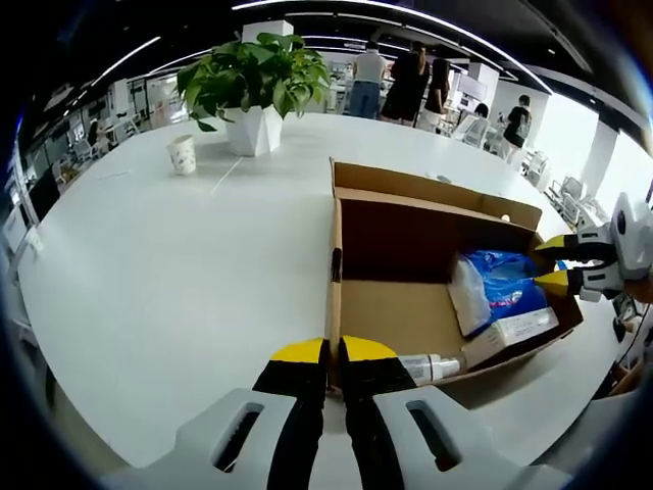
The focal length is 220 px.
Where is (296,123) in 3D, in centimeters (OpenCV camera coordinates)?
(-14.8, -47.3, 74.9)

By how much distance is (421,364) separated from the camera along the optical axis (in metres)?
0.147

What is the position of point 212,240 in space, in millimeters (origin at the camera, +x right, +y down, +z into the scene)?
(-171, -3, 270)

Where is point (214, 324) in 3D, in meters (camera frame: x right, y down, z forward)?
(-0.124, 0.085, 0.187)

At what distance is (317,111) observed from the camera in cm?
269.7

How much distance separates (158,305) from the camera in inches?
7.35

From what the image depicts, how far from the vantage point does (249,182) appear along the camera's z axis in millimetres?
387

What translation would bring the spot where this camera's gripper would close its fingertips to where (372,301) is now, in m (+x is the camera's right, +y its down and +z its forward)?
(0.044, 0.012, 0.097)

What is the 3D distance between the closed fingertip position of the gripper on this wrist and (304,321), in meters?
0.089

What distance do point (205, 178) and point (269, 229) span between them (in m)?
0.248

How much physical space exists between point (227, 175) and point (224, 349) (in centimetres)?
36.7

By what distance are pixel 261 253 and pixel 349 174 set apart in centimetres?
18.0

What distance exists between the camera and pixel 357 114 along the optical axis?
2.459 meters

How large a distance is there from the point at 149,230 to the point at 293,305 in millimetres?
299

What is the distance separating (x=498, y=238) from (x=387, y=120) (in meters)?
2.647

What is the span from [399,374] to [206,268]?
9.81 inches

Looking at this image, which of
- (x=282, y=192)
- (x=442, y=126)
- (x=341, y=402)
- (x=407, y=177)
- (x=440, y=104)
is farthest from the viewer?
(x=442, y=126)

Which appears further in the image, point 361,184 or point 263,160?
point 263,160

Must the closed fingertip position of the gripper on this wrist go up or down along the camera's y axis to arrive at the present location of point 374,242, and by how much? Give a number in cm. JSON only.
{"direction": "up", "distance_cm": 5.1}

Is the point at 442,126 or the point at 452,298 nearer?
the point at 452,298

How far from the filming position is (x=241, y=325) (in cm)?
19.2

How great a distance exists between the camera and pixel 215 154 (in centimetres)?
49.3

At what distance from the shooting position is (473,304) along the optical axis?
185mm

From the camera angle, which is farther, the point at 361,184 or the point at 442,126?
the point at 442,126

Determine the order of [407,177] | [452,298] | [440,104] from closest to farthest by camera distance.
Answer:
[452,298] < [407,177] < [440,104]

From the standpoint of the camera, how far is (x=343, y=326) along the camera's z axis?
19.8 cm

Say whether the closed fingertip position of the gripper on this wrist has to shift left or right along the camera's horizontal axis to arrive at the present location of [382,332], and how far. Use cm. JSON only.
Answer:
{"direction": "right", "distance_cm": 5.0}
